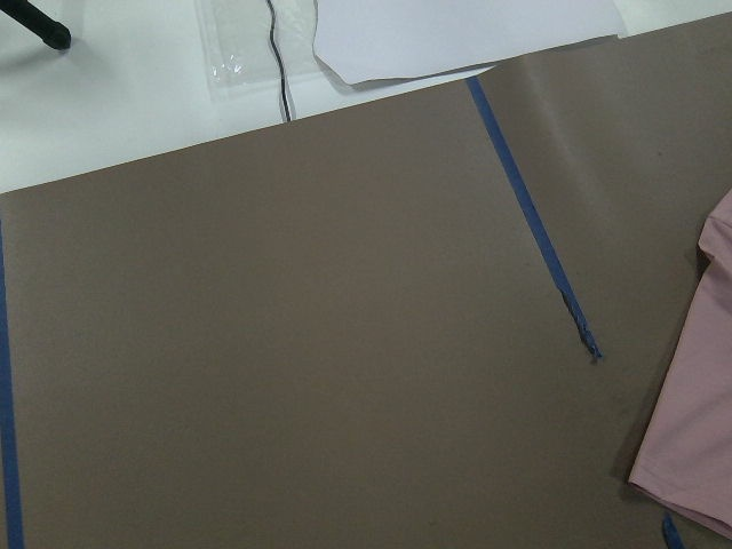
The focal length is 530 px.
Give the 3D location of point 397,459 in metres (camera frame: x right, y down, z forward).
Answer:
(0.021, 0.121, 0.356)

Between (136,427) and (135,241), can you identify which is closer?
(136,427)

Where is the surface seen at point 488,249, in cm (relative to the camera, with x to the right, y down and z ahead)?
(9.3, -2.1, 40.4)

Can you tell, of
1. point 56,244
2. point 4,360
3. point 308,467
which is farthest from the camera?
point 56,244

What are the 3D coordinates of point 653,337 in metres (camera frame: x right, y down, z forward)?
(0.206, 0.043, 0.382)

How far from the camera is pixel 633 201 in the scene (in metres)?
0.42

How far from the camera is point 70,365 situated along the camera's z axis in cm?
37.7

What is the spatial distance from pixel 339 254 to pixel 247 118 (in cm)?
24.3

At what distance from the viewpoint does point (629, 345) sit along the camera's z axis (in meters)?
0.38

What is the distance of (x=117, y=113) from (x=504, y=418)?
1.617 ft

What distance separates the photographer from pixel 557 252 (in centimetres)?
40.3

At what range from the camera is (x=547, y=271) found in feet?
1.31

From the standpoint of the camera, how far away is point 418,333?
38.3 cm

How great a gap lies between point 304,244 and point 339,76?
0.26 meters

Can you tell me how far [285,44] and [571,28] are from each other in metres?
0.32

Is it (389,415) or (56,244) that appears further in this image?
(56,244)

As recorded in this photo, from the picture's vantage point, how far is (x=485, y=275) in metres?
0.40

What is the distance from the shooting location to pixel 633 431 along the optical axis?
361 millimetres

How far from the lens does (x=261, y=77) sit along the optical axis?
579mm

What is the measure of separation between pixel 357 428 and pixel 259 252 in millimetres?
150

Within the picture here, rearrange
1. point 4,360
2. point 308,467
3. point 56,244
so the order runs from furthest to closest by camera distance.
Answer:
1. point 56,244
2. point 4,360
3. point 308,467

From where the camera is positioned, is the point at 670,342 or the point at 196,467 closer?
the point at 196,467

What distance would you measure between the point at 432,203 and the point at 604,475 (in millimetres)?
227
